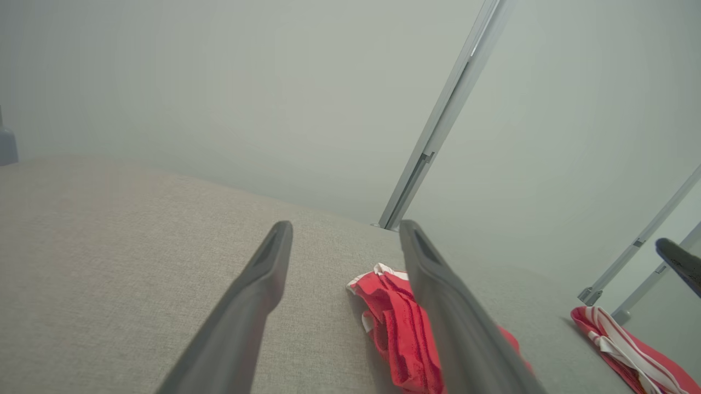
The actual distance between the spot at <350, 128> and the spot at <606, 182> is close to 87.8 cm.
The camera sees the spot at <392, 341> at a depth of 20.6 cm.
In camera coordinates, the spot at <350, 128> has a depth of 68.6 cm.
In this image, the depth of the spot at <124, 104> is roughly 58.1 cm.
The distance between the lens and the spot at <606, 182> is 86.1 cm.
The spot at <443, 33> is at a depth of 61.9 cm.
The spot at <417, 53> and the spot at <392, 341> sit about 64.8 cm from each other.
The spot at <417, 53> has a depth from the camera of 63.2 cm.
